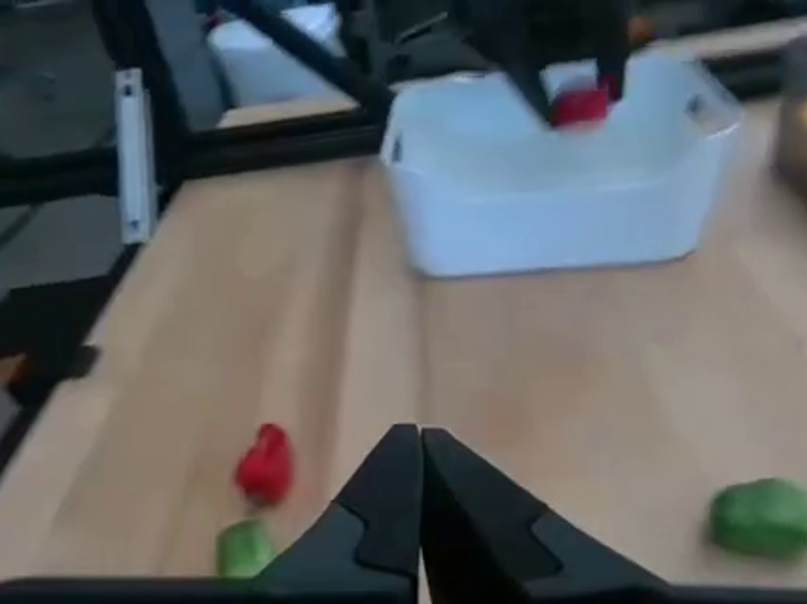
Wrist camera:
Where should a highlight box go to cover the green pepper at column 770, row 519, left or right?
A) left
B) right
B) right
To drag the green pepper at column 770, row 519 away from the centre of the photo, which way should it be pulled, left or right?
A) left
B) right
B) right
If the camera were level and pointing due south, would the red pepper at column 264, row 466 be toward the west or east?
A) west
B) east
B) east
